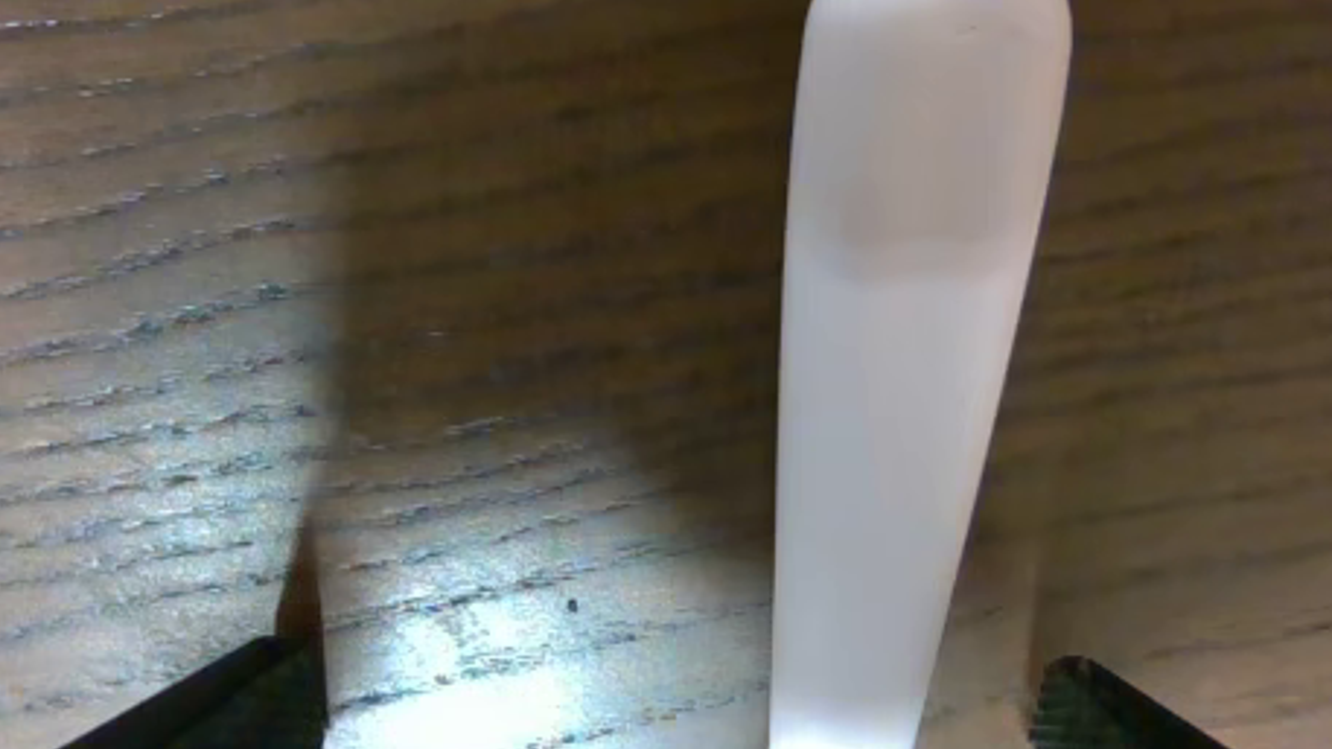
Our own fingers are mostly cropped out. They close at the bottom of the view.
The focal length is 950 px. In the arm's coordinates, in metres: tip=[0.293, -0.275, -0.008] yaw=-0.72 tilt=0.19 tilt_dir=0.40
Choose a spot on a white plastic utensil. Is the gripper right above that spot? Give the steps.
White plastic utensil: at (939, 27)
Spot straight below the gripper: (662, 697)
Error right in the picture ≈ 0.023 m
Error up in the picture ≈ 0.065 m
Picture right, in the arm's axes = (cos(yaw), sin(yaw)) = (cos(-0.72), sin(-0.72)) = (0.752, -0.659)
Picture up, in the arm's axes = (-sin(yaw), cos(yaw)) = (0.659, 0.752)
Move = error right · picture right + error up · picture up = 0.023 · (0.752, -0.659) + 0.065 · (0.659, 0.752) = (0.060, 0.034) m
New position = tip + move = (0.293, -0.275) + (0.060, 0.034) = (0.353, -0.241) m
Distance to move = √(0.060² + 0.034²) = 0.069 m
Lined up (within 0.02 m)? 0.069 ≥ 0.02, so no
